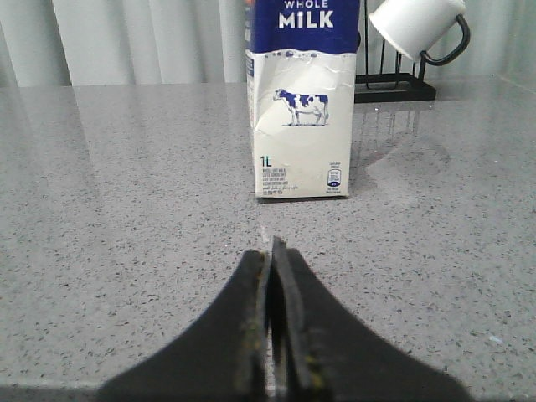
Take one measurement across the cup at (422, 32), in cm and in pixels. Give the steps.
Actual span ~ 10.7 cm
Endpoints: (379, 32), (469, 32)
Apparent span = 469 - 379 = 90 px
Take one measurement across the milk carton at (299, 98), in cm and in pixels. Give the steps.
Actual span ~ 7.2 cm
Endpoints: (249, 98), (353, 98)
Apparent span = 353 - 249 = 104 px
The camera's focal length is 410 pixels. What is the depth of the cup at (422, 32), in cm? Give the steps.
Distance = focal length * actual span / apparent span = 410 * 10.7 / 90 = 48.7 cm
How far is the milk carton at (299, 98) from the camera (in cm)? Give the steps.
Distance = focal length * actual span / apparent span = 410 * 7.2 / 104 = 28.4 cm
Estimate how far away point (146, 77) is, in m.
0.754
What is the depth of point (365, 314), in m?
0.213
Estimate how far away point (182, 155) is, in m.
0.427
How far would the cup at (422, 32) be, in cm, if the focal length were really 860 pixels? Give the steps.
Distance = focal length * actual span / apparent span = 860 * 10.7 / 90 = 102.2 cm
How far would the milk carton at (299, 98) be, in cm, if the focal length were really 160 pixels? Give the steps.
Distance = focal length * actual span / apparent span = 160 * 7.2 / 104 = 11.1 cm
